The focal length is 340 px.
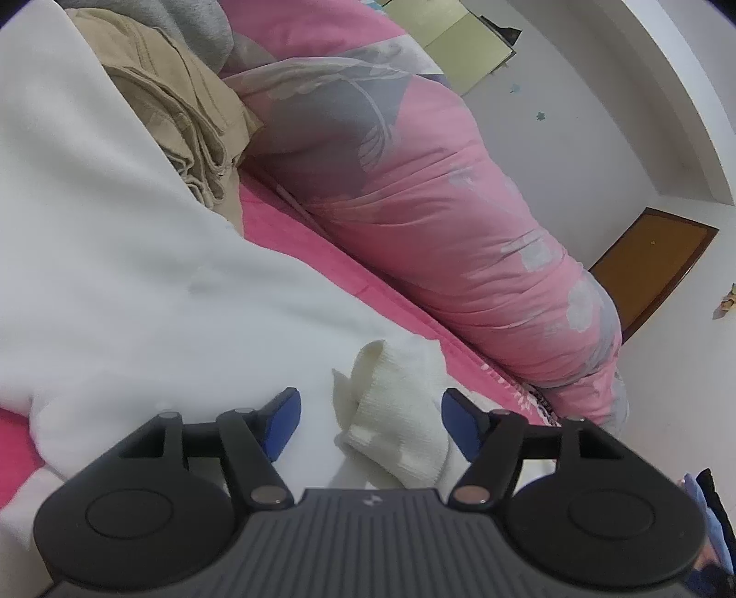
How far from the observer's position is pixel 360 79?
280 mm

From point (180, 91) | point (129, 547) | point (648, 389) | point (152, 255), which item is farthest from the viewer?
point (648, 389)

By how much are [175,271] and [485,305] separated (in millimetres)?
369

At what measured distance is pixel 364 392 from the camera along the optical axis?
157 mm

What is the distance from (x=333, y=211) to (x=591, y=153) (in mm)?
2604

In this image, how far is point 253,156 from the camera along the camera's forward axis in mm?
333

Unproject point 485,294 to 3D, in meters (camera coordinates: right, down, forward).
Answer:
(0.146, -0.026, 0.415)

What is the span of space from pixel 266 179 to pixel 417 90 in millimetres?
195

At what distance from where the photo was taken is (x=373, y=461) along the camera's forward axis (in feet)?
0.454

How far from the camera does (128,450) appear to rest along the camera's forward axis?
0.226 ft

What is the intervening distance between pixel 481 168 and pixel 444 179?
71mm

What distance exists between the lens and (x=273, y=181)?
34.8 cm

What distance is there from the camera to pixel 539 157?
6.696ft

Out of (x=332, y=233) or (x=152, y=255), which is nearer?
(x=152, y=255)

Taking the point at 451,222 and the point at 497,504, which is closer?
the point at 497,504

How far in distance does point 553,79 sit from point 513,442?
9.095ft

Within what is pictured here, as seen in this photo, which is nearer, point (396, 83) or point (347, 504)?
point (347, 504)

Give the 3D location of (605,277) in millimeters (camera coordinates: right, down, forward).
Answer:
(1721, -275, 2069)

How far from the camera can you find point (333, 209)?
0.351 meters

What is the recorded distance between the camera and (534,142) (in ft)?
6.575

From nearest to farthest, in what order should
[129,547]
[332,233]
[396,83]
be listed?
[129,547]
[396,83]
[332,233]

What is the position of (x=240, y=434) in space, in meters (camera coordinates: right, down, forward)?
(-0.034, 0.031, 0.081)

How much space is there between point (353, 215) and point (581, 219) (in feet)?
8.274
